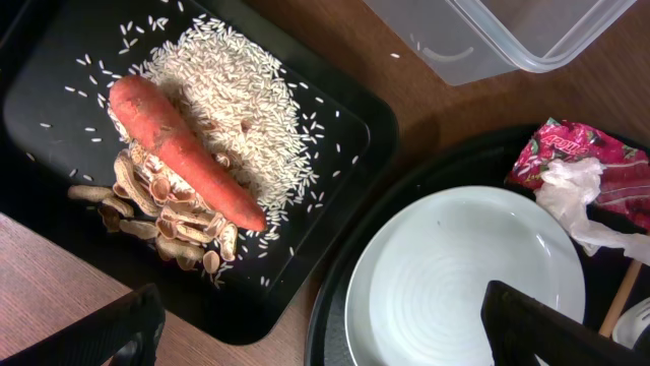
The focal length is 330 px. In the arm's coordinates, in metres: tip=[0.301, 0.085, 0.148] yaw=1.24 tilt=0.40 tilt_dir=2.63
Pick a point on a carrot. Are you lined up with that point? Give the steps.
Carrot: at (179, 153)
Going straight down, the gripper lands at: (309, 215)
Gap right in the image ~ -0.083 m
Gap up in the image ~ 0.044 m
Image right, in the arm's axes = (cos(yaw), sin(yaw)) = (cos(1.24), sin(1.24)) = (0.325, 0.946)
Image up, in the arm's axes = (-sin(yaw), cos(yaw)) = (-0.946, 0.325)
Move = gap right * image right + gap up * image up = -0.083 * (0.325, 0.946) + 0.044 * (-0.946, 0.325) = (-0.069, -0.064) m
New position = tip + move = (0.301, 0.085) + (-0.069, -0.064) = (0.232, 0.021) m
Length of the move = sqrt((-0.069)**2 + (-0.064)**2) = 0.094 m
Lined up (within 0.02 m)? 0.094 >= 0.02, so no
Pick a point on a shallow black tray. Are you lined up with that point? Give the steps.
Shallow black tray: at (61, 51)
Going straight down, the gripper lands at: (309, 215)
Gap right in the image ~ -0.175 m
Gap up in the image ~ 0.114 m
Image right, in the arm's axes = (cos(yaw), sin(yaw)) = (cos(1.24), sin(1.24)) = (0.325, 0.946)
Image up, in the arm's axes = (-sin(yaw), cos(yaw)) = (-0.946, 0.325)
Move = gap right * image right + gap up * image up = -0.175 * (0.325, 0.946) + 0.114 * (-0.946, 0.325) = (-0.165, -0.128) m
New position = tip + move = (0.301, 0.085) + (-0.165, -0.128) = (0.136, -0.043) m
Length of the move = sqrt((-0.165)**2 + (-0.128)**2) = 0.209 m
Lined up (within 0.02 m)? 0.209 >= 0.02, so no
